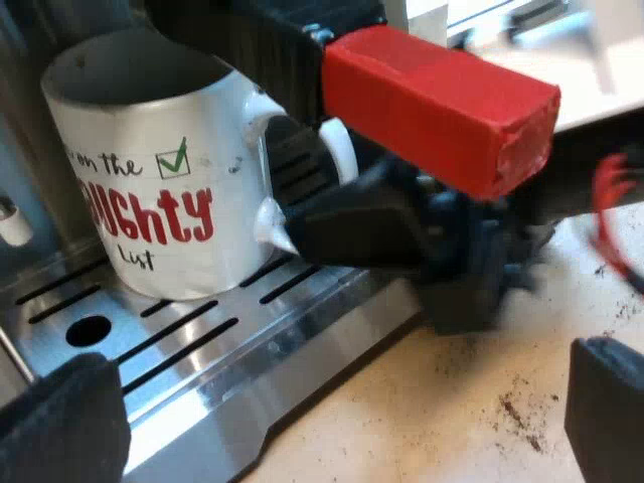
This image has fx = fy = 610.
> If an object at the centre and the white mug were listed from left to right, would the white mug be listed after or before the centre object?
before
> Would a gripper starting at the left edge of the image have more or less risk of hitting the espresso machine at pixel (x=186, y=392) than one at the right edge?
more
